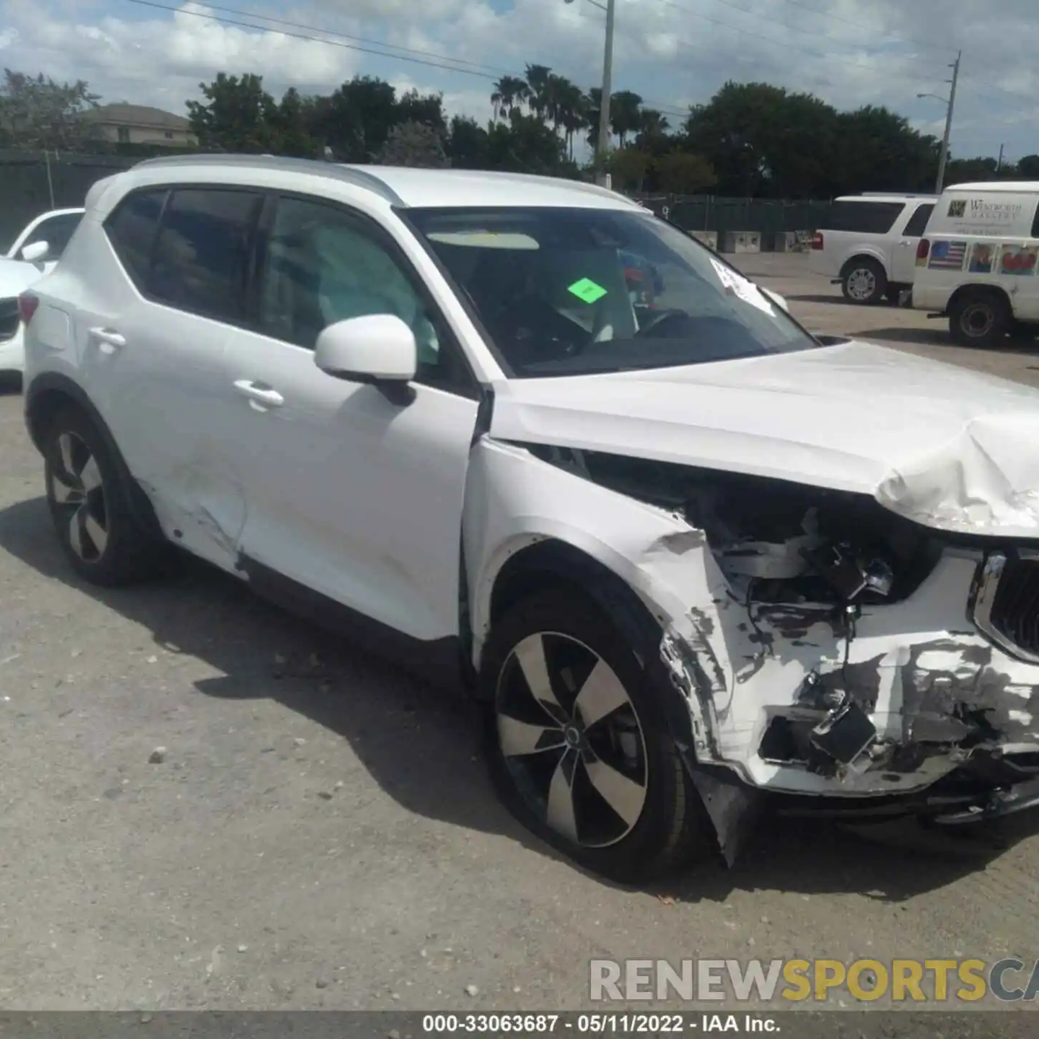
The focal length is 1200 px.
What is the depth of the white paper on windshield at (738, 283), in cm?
462.5
